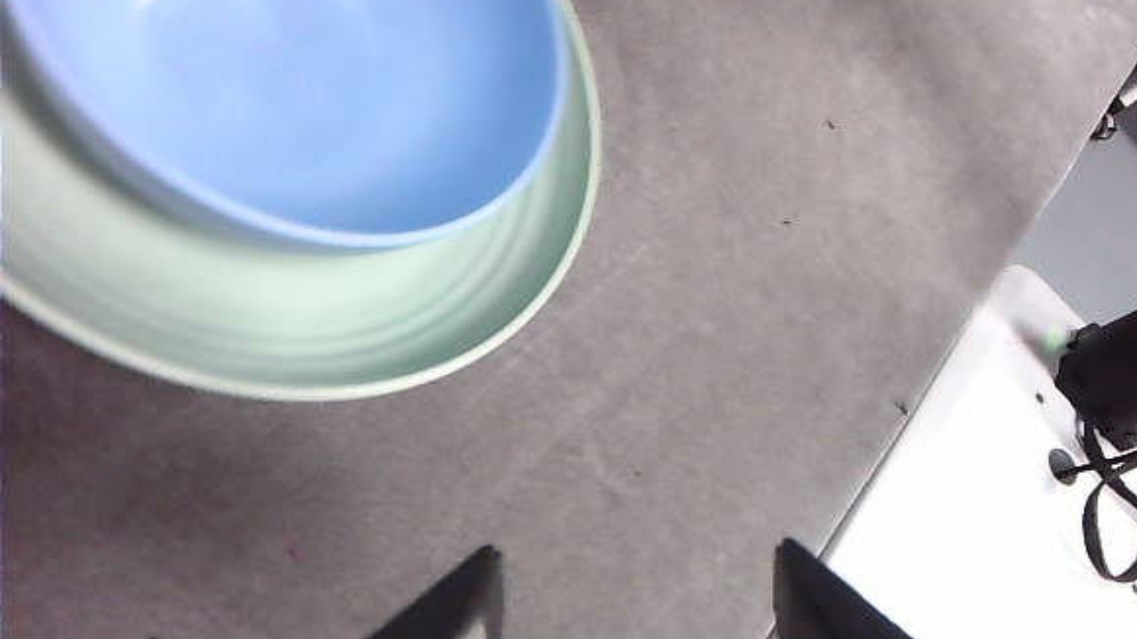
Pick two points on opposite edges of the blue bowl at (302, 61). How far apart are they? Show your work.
True size ≈ 14.6 cm
Edges: (34, 65), (565, 65)
Size in the image = 565 - 34 = 531 px
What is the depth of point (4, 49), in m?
0.228
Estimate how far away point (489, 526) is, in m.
0.311
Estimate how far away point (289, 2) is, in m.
0.295
